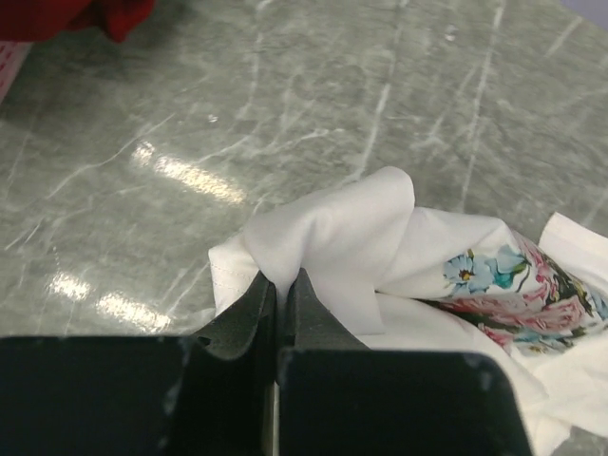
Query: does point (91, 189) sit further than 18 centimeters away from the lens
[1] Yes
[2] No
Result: [1]
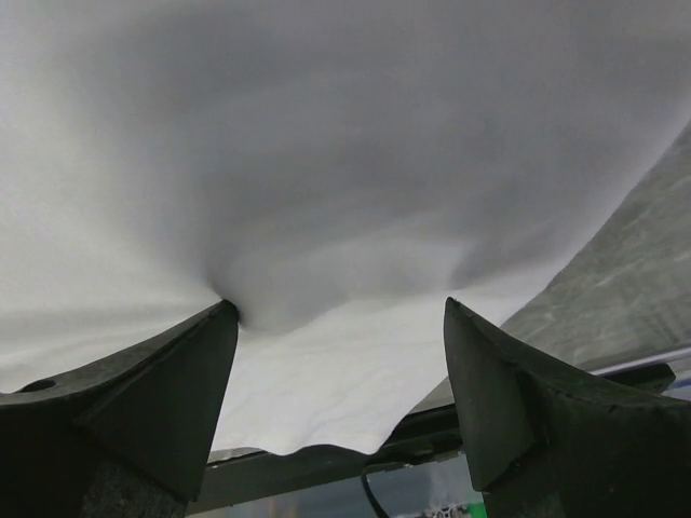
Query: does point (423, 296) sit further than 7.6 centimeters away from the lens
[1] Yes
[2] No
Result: [1]
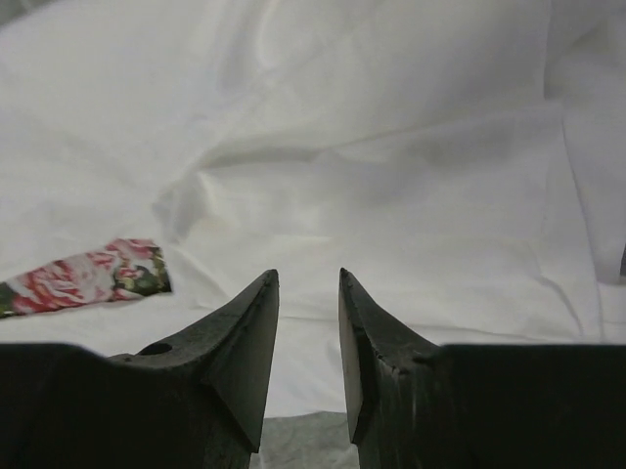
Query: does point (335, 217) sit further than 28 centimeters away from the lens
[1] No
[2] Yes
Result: [1]
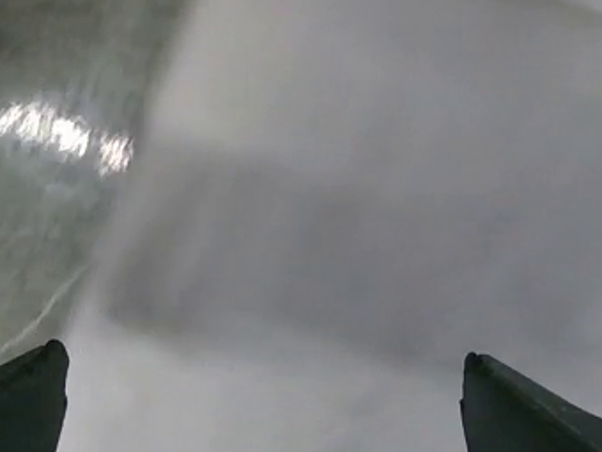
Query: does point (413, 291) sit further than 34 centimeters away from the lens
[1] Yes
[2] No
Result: [2]
